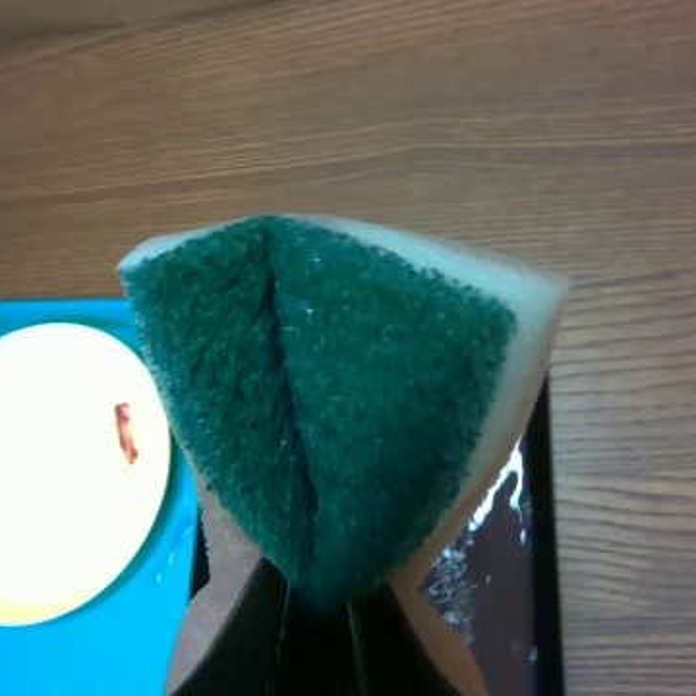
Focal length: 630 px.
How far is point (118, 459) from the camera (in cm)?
39.7
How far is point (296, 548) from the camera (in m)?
0.078
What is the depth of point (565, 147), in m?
0.409
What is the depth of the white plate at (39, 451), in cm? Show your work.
Actual span ≈ 18.9 cm
Edge pixels: (28, 623), (47, 326)
Span in pixels = √((47 - 28)² + (623 - 326)²) = 298 px
Distance from the camera = focal length · actual span / span in pixels = 630 · 18.9 / 298 = 40.0 cm
